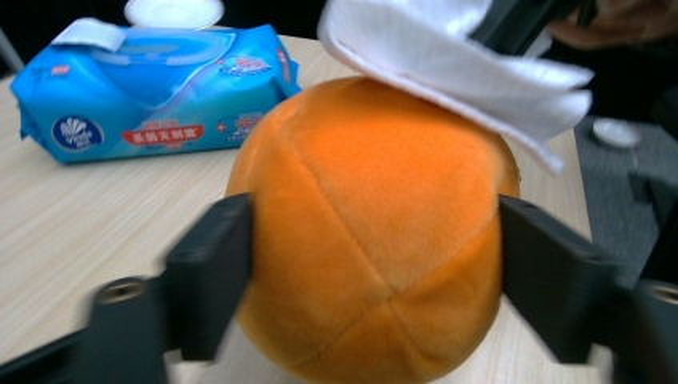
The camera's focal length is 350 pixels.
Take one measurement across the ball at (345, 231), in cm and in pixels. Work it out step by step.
Real span ≈ 6.3 cm
Edges: (254, 215), (501, 259)
Span in the image = √((501 − 254)² + (259 − 215)²) = 251 px
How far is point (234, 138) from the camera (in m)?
0.287
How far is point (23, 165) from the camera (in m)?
0.285
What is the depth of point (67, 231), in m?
0.234
